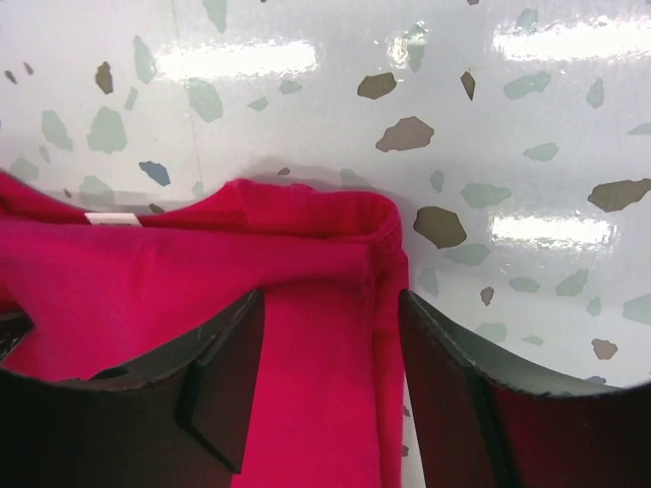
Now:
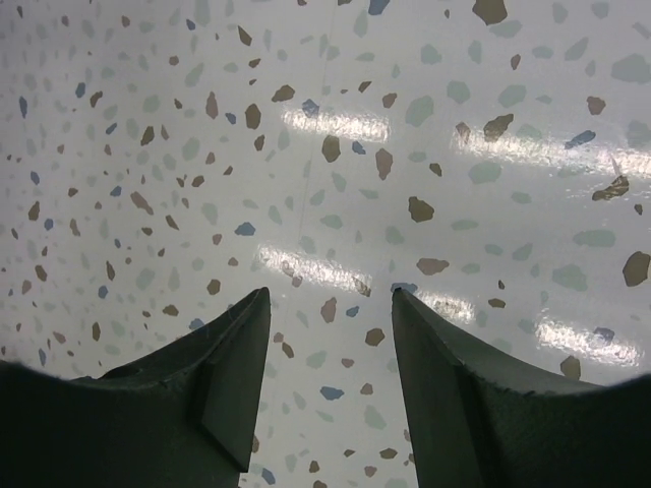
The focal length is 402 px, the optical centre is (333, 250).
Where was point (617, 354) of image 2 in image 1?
out of view
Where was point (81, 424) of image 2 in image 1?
on the gripper
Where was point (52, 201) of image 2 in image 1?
out of view
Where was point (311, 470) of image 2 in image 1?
out of view
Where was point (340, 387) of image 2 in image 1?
out of view
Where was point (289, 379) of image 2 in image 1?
out of view
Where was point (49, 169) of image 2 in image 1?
out of view
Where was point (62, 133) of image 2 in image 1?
out of view
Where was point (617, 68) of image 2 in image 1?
[631, 308]
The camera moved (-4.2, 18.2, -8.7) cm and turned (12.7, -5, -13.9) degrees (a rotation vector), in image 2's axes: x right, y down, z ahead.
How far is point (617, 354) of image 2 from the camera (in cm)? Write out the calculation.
Same point in image 1: out of view, so can't triangulate
Depth by eye ≈ 23.4 cm
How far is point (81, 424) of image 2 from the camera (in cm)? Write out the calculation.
Same point in image 1: it moves with the camera, so can't triangulate
Depth by eye ≈ 4.4 cm
